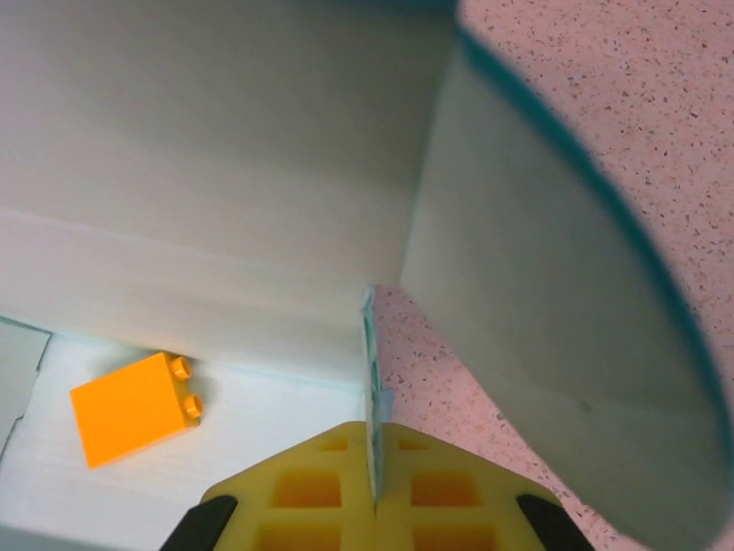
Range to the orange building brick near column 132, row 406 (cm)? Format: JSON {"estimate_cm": 17.2}
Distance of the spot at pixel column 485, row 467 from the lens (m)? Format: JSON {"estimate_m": 0.071}
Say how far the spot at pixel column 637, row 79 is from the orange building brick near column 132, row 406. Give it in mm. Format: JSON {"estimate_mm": 306}
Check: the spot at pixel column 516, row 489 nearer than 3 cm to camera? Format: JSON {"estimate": false}
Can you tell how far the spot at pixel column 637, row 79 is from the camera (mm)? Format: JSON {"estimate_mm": 255}
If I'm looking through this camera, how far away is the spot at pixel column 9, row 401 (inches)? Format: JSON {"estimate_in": 7.2}
